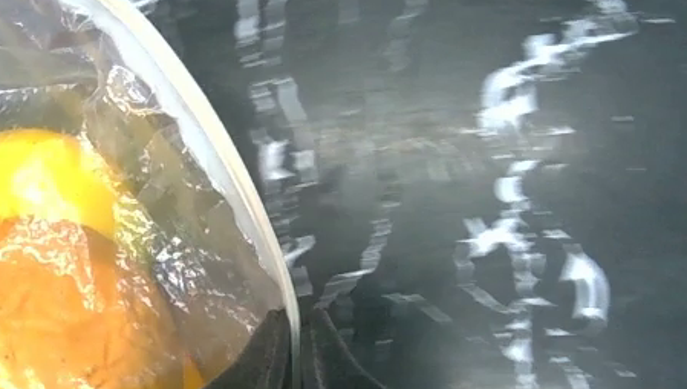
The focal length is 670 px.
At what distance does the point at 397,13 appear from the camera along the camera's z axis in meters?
0.261

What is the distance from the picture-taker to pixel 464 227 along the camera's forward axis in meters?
0.255

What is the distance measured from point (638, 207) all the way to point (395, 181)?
0.090m

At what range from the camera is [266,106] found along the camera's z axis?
0.863ft

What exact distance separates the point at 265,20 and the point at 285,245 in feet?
0.292

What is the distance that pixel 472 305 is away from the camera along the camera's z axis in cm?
25.4

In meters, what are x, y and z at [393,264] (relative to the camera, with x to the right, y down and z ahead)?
(0.019, 0.027, 0.256)

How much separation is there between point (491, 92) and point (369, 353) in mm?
110

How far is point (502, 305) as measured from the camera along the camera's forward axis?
9.95 inches

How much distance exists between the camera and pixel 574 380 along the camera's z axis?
250 mm

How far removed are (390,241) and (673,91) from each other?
0.384 feet

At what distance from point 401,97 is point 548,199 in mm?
67

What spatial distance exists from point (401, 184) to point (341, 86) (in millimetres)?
45

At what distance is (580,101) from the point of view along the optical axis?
0.255 metres

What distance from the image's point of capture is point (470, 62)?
25.8 centimetres

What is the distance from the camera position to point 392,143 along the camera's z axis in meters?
0.259

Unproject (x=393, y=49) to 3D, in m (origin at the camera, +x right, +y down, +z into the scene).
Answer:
(0.019, -0.055, 0.261)

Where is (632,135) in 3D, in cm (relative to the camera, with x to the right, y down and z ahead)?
(10.6, -2.1, 25.3)
